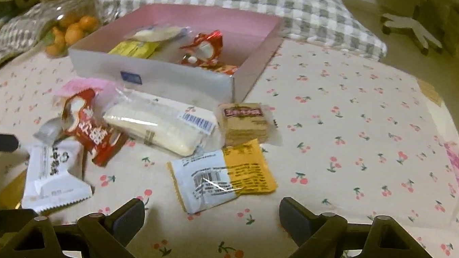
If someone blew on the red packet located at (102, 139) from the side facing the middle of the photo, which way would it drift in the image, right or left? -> left
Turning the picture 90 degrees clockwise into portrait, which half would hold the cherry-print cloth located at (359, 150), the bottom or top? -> bottom
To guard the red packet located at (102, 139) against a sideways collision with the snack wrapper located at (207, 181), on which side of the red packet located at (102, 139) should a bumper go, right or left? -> right
